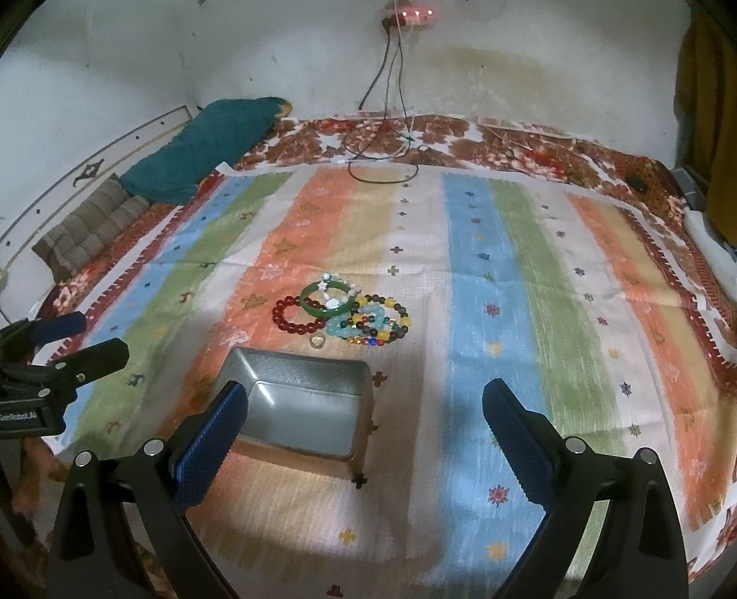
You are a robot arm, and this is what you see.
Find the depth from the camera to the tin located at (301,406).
29.1 cm
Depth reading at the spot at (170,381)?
30.6 cm
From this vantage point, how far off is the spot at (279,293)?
41.5 cm
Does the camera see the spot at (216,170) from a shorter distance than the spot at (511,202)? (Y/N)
N
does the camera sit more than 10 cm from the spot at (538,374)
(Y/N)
Y
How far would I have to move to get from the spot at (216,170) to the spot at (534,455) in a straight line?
94.9 cm
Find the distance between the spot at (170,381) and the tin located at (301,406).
18.2 cm
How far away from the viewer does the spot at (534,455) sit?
6.7 cm
